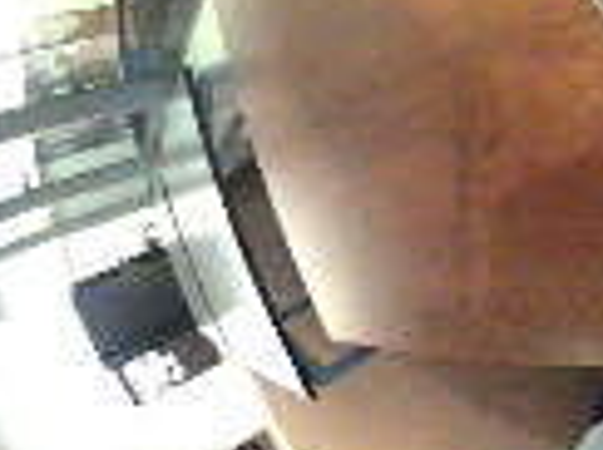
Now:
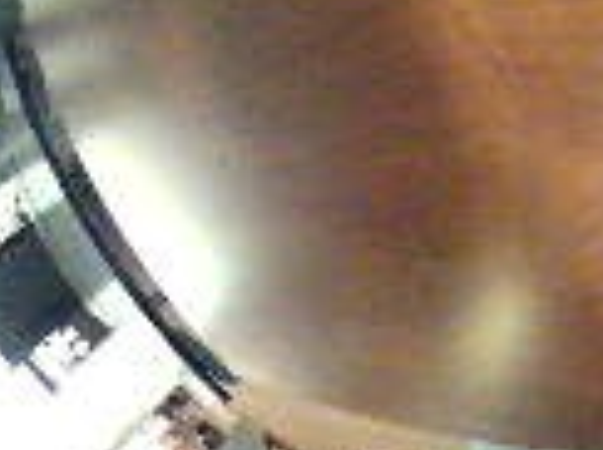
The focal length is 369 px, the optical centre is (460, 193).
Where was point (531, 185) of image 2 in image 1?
[533, 93]
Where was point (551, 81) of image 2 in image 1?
[534, 37]
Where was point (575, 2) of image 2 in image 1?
[539, 0]
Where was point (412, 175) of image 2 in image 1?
[477, 101]
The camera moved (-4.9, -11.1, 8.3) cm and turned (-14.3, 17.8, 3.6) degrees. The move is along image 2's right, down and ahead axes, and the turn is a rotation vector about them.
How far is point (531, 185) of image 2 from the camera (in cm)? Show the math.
In image 1: (533, 93)
Lens distortion: small
Without the rotation = (533, 93) rotated by (14.3, -17.8, -3.6) degrees = (408, -16)
Shift in y = -16 - 185 = -201 px
Pixels from centre = -16 - 193 = -209 px
Depth = (focal length * move down - pixels from centre * move ahead) / shift = (369 * (-11.1) - (-209) * 8.3) / (-201) = (-4095.9 - (-1734.7)) / (-201) = -2361.2 / (-201) = 11.7 cm
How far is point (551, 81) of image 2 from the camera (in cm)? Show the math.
In image 1: (534, 37)
Lens distortion: too large to triangulate
Depth by eye ≈ 9.6 cm
